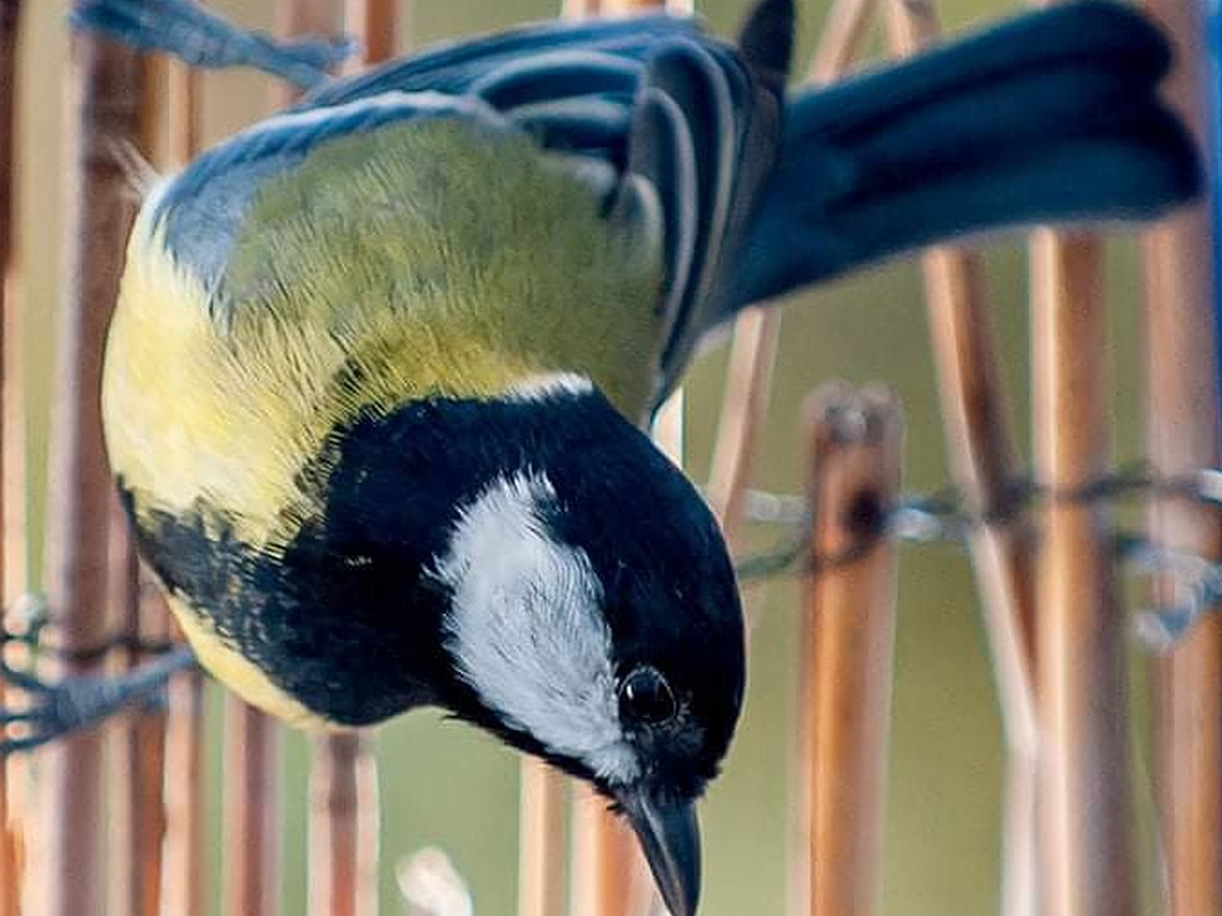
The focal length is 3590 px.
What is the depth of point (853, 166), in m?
0.404
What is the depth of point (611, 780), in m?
0.330
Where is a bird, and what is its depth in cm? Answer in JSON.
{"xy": [534, 341], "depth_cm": 37.0}
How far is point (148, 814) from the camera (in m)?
0.341
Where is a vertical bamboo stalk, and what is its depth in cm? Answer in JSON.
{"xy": [543, 780], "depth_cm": 35.3}
